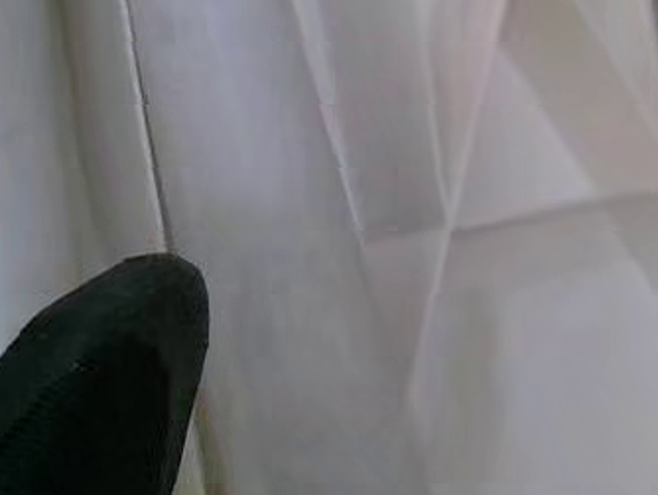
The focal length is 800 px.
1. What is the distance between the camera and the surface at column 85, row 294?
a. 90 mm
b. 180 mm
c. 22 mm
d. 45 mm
a.
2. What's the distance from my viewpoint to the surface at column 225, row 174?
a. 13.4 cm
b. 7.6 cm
a.
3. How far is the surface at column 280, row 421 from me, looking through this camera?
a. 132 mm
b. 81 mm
a.
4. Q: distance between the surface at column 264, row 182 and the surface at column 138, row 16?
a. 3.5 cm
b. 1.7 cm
a.
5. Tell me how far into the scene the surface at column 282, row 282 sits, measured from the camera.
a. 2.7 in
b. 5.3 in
b.
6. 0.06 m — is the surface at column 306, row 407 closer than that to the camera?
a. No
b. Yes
a.
